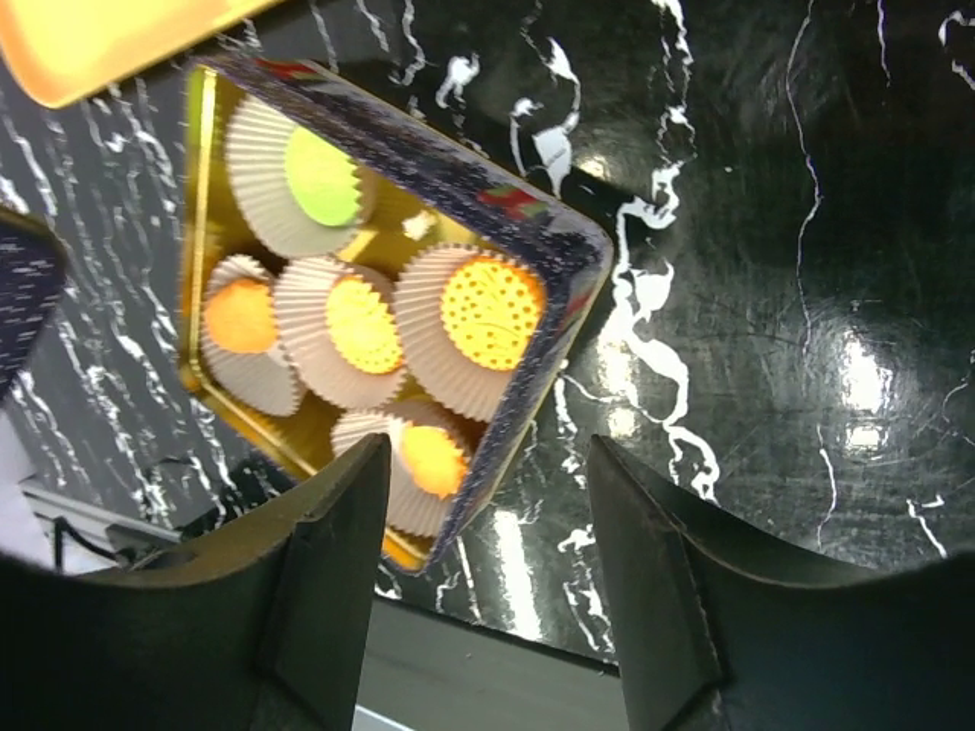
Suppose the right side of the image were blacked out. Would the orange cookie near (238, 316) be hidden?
no

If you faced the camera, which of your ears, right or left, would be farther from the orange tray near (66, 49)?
left

